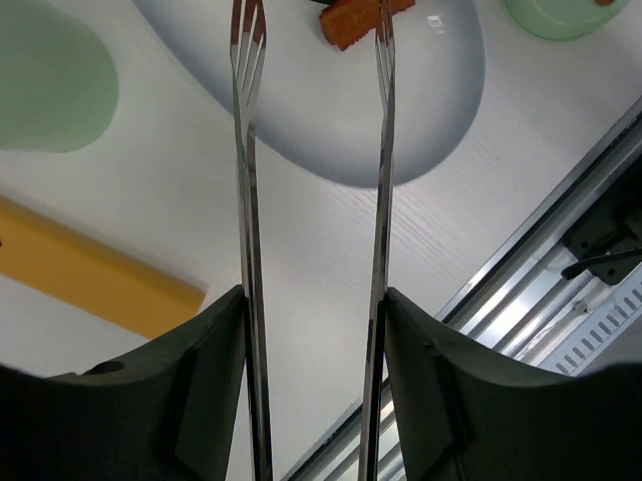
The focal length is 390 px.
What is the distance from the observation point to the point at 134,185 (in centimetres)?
32.2

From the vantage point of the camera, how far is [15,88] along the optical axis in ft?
0.66

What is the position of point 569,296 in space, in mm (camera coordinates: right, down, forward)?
(234, 49, 367)

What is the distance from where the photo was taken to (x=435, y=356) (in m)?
0.08

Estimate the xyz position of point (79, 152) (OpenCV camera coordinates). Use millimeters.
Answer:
(-197, -74, 314)

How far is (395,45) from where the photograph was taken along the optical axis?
0.996ft

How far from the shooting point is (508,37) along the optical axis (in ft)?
1.03

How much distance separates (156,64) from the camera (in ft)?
0.99

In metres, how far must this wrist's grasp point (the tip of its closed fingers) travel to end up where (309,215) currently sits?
0.19

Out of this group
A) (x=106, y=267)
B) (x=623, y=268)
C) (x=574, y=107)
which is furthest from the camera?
(x=623, y=268)

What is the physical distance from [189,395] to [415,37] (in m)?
0.31

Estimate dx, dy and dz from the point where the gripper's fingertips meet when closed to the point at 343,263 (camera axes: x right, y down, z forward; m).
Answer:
(0.021, -0.003, 0.199)

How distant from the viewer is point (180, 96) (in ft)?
1.01

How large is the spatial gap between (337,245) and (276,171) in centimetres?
8.2

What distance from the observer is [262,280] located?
346mm

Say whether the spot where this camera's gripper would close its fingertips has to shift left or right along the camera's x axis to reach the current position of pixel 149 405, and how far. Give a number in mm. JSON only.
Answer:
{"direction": "left", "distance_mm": 25}

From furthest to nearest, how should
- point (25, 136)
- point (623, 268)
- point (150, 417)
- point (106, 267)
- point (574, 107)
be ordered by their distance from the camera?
point (623, 268)
point (574, 107)
point (106, 267)
point (25, 136)
point (150, 417)

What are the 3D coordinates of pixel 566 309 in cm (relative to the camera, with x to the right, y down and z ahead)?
(23.3, 6.2, 37.0)

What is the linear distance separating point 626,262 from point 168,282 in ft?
1.34

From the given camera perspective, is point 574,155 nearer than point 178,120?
No

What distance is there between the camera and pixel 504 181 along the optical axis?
1.118 ft

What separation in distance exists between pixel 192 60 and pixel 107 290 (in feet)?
0.62

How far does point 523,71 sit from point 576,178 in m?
0.11

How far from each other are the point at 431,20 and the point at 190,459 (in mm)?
327

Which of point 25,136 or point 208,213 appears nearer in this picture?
point 25,136

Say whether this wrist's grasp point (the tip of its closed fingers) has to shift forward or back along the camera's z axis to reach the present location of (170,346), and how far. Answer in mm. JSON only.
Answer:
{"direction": "back", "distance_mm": 62}

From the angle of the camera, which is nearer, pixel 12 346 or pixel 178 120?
pixel 178 120
